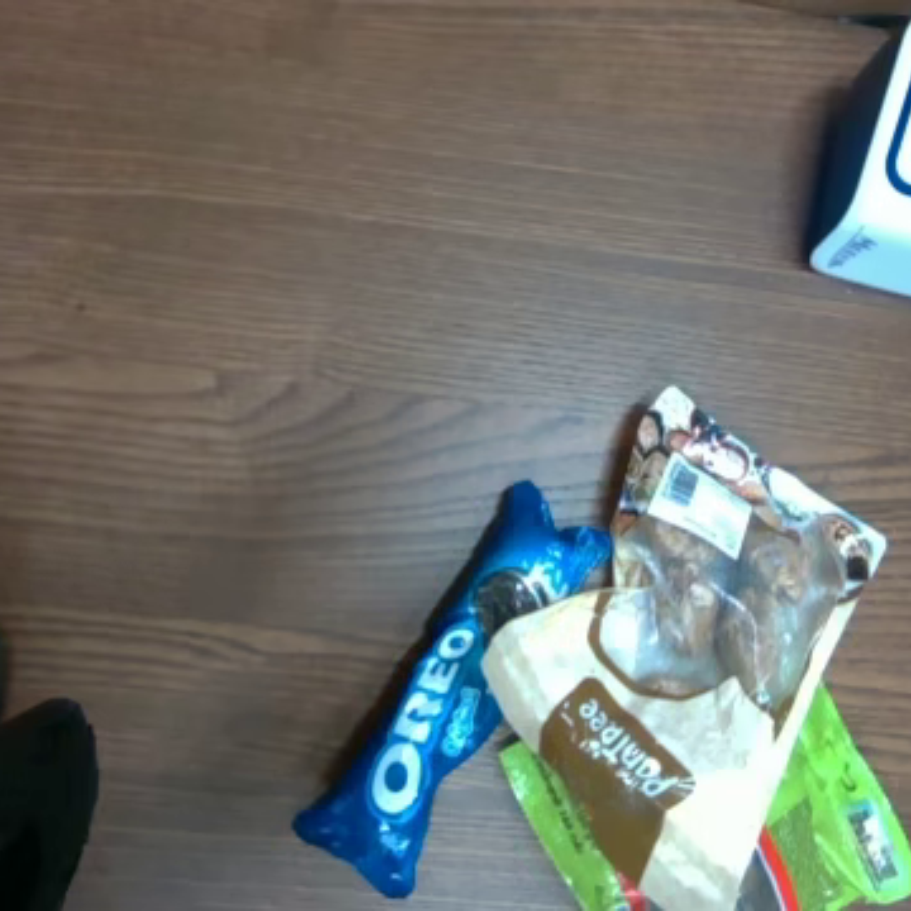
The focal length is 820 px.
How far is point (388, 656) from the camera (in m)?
0.410
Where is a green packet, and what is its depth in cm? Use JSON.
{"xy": [831, 861], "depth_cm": 40.3}
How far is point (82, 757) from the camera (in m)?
0.093
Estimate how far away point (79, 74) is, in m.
0.424
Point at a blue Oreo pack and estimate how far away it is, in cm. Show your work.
Pixel: (365, 823)
Edges: (348, 862), (561, 532)
Apparent span = sqrt((561 - 348)^2 + (862 - 532)^2) = 393 px
True span: about 17.6 cm
Distance from the camera = focal length * true span / apparent span = 820 * 17.6 / 393 = 36.7 cm
